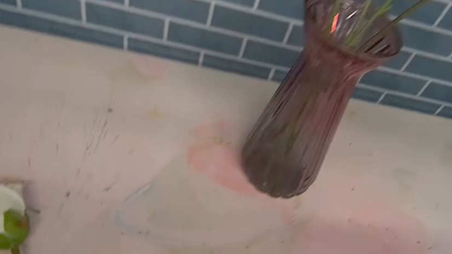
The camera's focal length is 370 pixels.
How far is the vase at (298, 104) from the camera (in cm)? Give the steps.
Actual size ~ 21.7 cm
Edges: (249, 180), (358, 15)
Size in pixels = sqrt((358 - 249)**2 + (180 - 15)**2) = 198 px
Distance = focal length * actual size / size in pixels = 370 * 21.7 / 198 = 40.6 cm
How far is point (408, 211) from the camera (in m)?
0.523
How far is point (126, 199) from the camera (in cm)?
43.0
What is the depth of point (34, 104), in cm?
47.7
